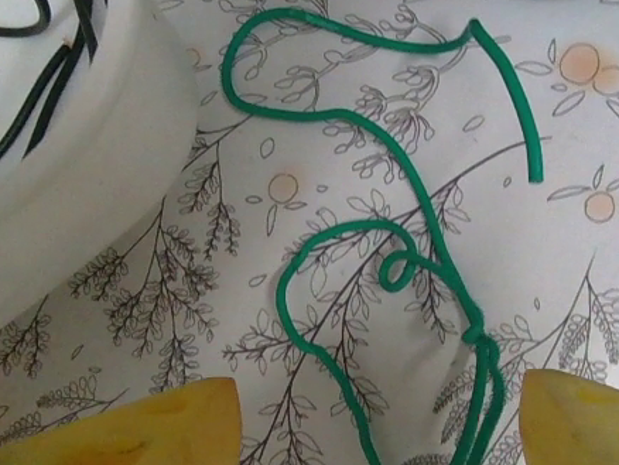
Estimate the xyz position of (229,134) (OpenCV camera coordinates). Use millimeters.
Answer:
(-24, -30, 171)

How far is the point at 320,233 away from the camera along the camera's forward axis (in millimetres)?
158

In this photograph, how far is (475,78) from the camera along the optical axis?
0.510 feet

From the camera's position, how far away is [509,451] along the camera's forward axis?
13.8cm

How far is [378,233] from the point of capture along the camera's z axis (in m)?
0.155

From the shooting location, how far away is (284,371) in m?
0.156

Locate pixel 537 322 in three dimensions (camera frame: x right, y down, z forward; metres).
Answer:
(0.060, 0.024, 0.141)

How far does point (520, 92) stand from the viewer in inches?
5.92

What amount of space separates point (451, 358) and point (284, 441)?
0.050 meters

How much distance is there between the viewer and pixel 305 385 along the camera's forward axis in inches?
6.05

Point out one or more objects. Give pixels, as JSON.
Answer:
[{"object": "green cable", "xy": [411, 171]}]

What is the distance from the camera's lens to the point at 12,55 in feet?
0.629

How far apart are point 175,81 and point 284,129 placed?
3.6 centimetres

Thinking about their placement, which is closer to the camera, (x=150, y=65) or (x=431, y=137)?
(x=150, y=65)

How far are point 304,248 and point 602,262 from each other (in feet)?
0.267

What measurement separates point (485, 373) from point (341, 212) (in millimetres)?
59

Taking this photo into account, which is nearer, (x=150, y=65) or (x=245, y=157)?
(x=150, y=65)
